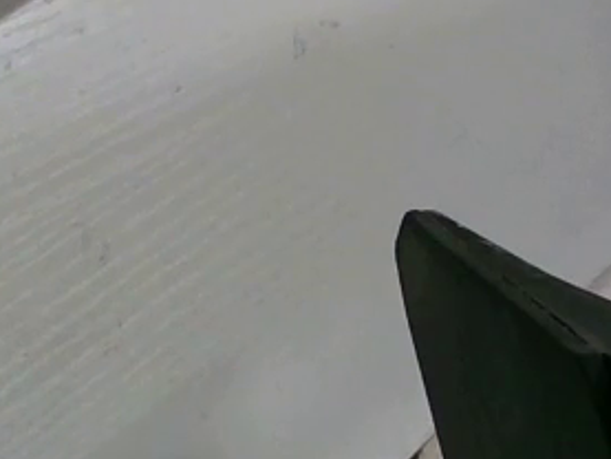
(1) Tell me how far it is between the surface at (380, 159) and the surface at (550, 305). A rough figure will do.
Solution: Roughly 6 inches
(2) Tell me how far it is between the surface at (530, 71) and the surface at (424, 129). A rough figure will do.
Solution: Roughly 2 inches
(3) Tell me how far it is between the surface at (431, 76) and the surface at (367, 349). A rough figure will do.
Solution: Roughly 3 inches
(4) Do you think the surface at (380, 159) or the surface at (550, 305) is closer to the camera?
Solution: The surface at (550, 305)
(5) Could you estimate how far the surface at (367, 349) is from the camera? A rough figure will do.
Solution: Roughly 10 inches
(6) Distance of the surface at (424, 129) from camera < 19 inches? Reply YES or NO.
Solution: YES
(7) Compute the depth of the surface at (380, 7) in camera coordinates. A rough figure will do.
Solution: Roughly 10 inches
